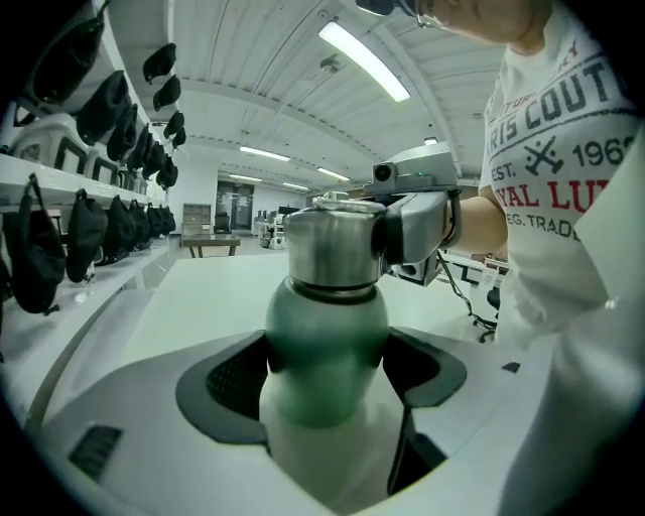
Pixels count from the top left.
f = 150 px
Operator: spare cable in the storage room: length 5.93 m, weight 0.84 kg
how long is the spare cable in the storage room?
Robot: the spare cable is 5.93 m long.
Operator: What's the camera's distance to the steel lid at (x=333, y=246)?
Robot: The steel lid at (x=333, y=246) appears at a camera distance of 68 millimetres.
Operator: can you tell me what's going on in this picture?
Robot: a wide-angle gripper view shows a pale green, rounded container with a metallic top between dark gripper fingers, with a person in a printed white t-shirt on the right and shelves of black bags or pouches on the left of a big bright room.
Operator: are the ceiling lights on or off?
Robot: the ceiling lights are on.
